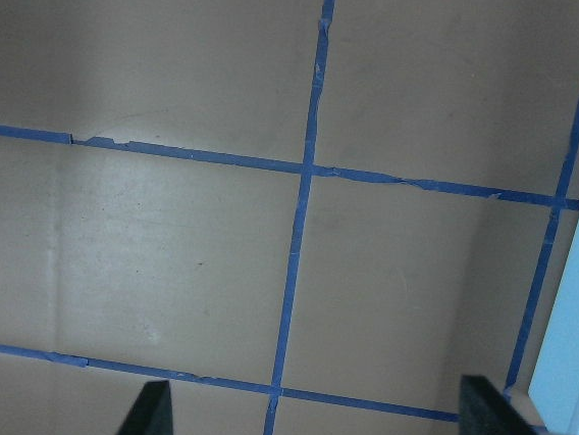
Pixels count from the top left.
Query: Find the real distance, not the image one, between point (x=223, y=248) and point (x=55, y=102).
(A) 216 millimeters
(B) 999 millimeters
(C) 600 millimeters
(D) 360 millimeters
Result: (A)
Query: Find the real distance, not the image one, between point (x=288, y=36) and point (x=247, y=237).
(A) 502 millimeters
(B) 193 millimeters
(C) 312 millimeters
(D) 810 millimeters
Result: (B)
Query: Find the real distance, not the image one, between point (x=358, y=103) and point (x=572, y=14).
(A) 92 millimeters
(B) 196 millimeters
(C) 419 millimeters
(D) 43 millimeters
Result: (B)
Query: Camera distance of point (x=358, y=103)?
(A) 440 millimeters
(B) 287 millimeters
Result: (A)
Query: depth from camera for point (x=40, y=273)
(A) 2021 millimeters
(B) 493 millimeters
(C) 244 millimeters
(D) 998 millimeters
Result: (B)
Query: What depth would a depth sensor at the camera report for point (x=572, y=14)?
(A) 200 millimeters
(B) 288 millimeters
(C) 598 millimeters
(D) 415 millimeters
Result: (D)
Query: distance camera point (x=288, y=36)
(A) 220 millimeters
(B) 430 millimeters
Result: (B)
Query: i need the depth for point (x=247, y=237)
(A) 473 millimeters
(B) 738 millimeters
(C) 303 millimeters
(D) 194 millimeters
Result: (A)
